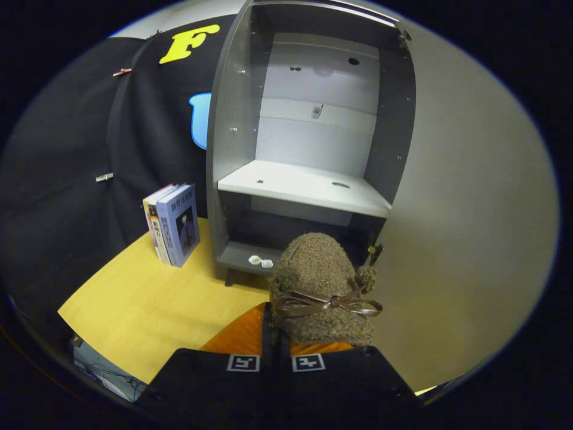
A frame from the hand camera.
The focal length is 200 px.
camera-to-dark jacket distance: no dark jacket in view
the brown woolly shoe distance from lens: 13.6 cm
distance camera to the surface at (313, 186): 39.9 cm
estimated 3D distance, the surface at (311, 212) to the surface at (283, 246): 20.5 cm
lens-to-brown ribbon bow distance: 11.3 cm
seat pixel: seat not visible
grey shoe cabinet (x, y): (309, 138)
